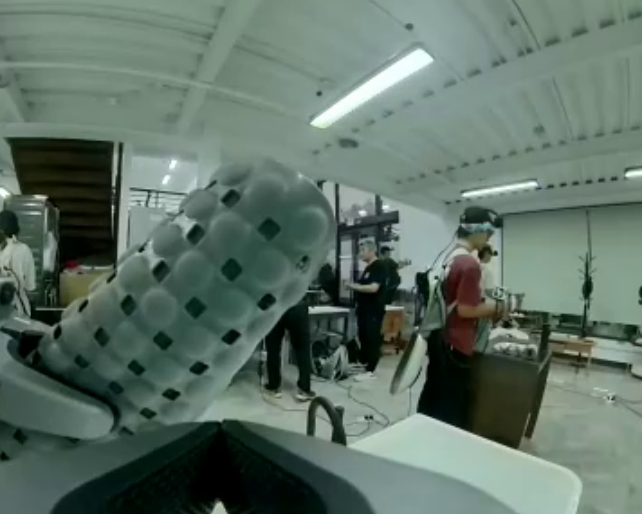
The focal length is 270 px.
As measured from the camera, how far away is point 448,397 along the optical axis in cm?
164.3

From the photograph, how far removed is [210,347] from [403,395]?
3.060m

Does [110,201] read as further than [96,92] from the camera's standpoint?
Yes

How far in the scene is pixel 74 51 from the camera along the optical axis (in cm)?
119.7

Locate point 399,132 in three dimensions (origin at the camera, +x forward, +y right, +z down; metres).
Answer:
(3.187, 0.955, -1.419)

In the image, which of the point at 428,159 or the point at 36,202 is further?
the point at 428,159

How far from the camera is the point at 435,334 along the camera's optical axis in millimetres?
1716

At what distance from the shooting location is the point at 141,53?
4.921 feet

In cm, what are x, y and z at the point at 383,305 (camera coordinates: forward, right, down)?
(320.8, 72.0, 54.2)

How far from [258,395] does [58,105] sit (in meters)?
3.498

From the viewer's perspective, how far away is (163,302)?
129mm

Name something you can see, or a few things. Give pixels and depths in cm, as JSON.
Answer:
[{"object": "mat", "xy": [192, 291], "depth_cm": 13.3}]

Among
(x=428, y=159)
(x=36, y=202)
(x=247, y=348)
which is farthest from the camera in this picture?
(x=428, y=159)

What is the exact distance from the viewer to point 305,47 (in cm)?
182.7

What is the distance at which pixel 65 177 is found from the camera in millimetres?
2300

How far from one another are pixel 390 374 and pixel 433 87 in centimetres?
309.0

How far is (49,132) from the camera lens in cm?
168.5

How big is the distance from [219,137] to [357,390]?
3152 mm
